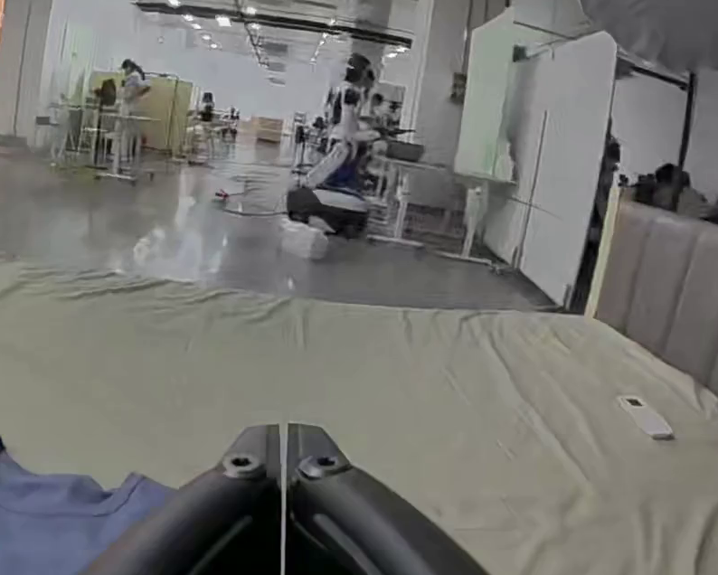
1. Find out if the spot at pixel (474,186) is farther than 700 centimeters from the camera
No
